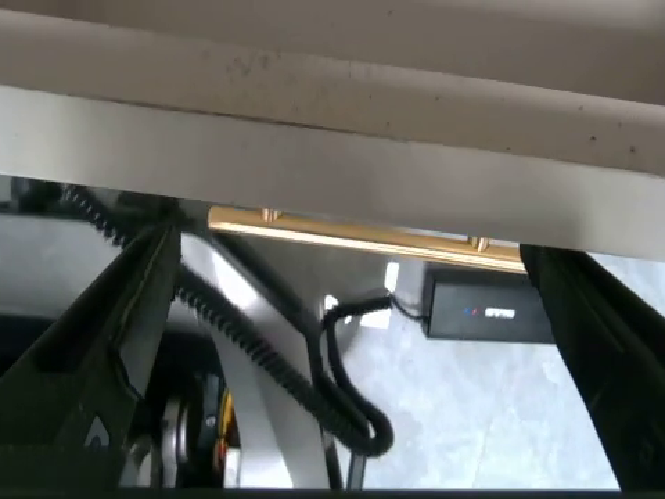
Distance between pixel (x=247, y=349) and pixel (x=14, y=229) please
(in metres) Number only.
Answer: 0.26
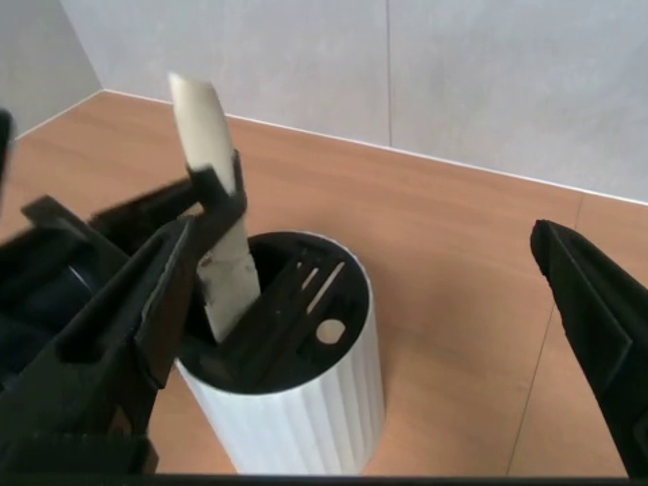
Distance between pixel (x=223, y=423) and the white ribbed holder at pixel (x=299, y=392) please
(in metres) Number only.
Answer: 0.07
